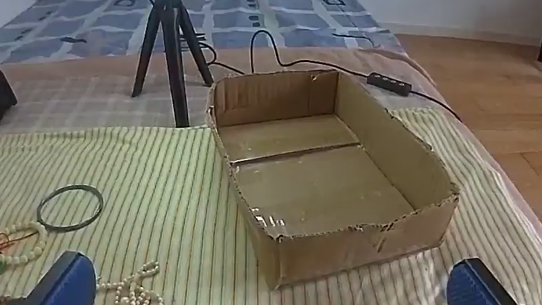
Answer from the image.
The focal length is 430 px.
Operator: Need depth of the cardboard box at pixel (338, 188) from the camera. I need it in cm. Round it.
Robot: The distance between the lens and the cardboard box at pixel (338, 188) is 42 cm.
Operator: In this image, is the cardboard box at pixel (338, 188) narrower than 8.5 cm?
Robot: no
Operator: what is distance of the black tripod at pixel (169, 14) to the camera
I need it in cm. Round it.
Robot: The distance from the camera to the black tripod at pixel (169, 14) is 50 cm.
